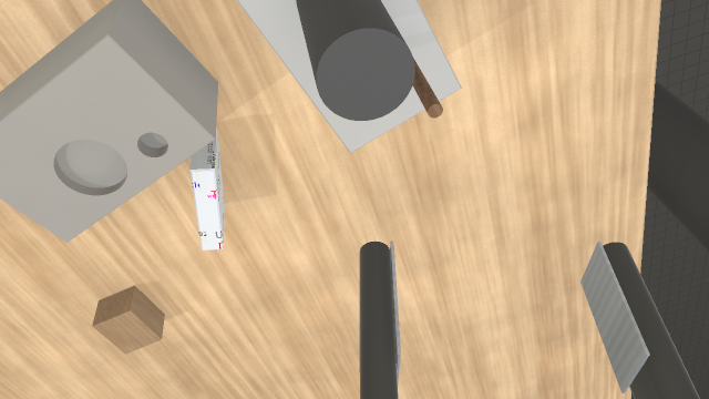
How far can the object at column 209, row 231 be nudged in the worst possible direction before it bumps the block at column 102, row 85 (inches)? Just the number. 0.5
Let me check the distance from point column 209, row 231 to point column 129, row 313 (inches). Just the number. 3.8
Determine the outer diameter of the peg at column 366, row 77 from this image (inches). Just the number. 1.1
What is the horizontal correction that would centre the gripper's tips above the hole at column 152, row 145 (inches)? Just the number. 4.1
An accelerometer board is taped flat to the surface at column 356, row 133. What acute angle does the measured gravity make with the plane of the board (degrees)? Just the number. 90
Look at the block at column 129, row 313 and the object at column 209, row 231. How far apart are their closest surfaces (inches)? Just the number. 3.1
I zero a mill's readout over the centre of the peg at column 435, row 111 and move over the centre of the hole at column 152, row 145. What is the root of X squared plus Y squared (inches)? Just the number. 4.3
